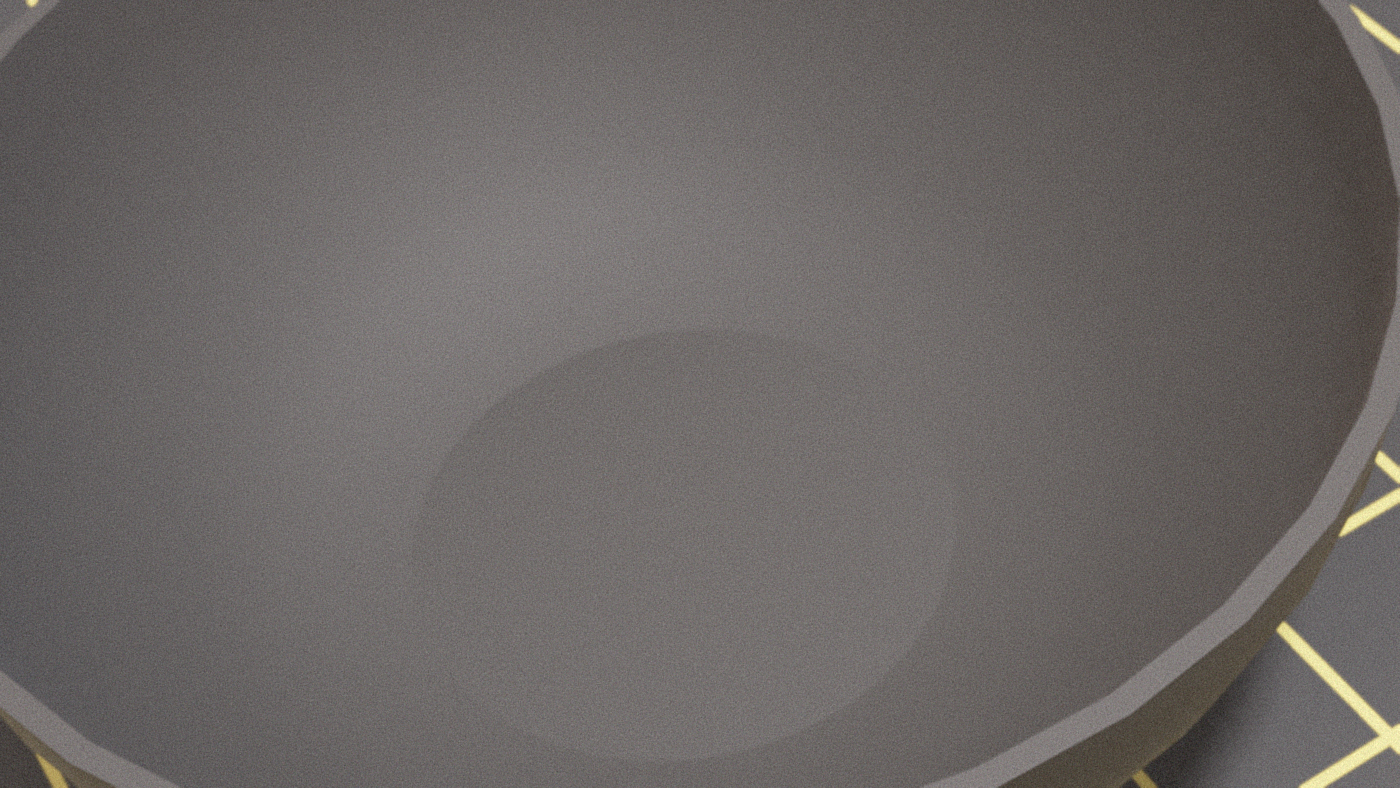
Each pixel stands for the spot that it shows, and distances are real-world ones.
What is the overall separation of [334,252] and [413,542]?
4.7cm

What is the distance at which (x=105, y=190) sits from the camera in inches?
14.17

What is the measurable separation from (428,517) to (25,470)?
0.06 meters

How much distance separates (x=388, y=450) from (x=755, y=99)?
0.250ft

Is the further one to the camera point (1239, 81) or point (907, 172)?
point (907, 172)

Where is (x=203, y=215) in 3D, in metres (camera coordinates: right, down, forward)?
(-0.071, -0.025, 0.371)

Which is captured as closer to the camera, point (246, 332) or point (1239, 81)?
point (1239, 81)

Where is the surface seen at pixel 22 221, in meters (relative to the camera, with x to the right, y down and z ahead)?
(-0.090, -0.023, 0.347)

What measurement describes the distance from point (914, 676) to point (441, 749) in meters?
0.06

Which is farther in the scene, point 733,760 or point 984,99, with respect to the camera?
point 984,99

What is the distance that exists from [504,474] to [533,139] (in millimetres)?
54

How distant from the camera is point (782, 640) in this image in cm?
34.3

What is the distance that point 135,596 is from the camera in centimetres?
33.6

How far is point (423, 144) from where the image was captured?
387mm

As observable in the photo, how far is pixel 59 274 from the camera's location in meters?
0.35

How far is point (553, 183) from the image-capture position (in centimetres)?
39.1

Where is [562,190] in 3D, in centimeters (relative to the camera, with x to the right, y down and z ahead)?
(-2.1, -3.1, 39.1)

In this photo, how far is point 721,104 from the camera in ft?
1.28

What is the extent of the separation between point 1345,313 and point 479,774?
0.12m

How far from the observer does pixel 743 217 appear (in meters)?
0.39

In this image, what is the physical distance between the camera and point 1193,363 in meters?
0.34
